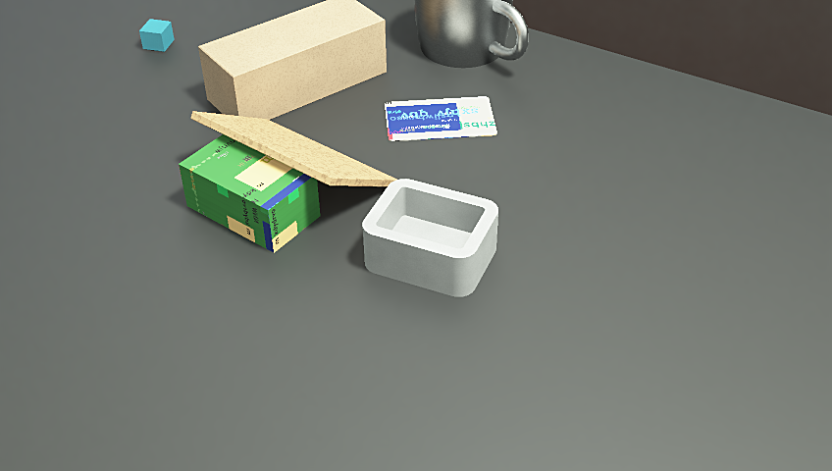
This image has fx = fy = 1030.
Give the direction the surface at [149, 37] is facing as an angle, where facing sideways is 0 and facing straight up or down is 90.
0°
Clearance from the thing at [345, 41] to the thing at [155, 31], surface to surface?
3.5 in
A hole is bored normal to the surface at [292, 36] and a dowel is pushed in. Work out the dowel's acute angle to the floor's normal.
0°
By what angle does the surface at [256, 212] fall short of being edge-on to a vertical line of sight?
0°
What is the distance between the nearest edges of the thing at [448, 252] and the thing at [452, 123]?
3.6 in
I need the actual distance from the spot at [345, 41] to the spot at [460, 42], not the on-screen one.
3.9 in
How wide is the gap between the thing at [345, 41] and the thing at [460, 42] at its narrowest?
1.5 in
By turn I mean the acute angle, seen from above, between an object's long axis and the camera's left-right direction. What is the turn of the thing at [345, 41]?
37°
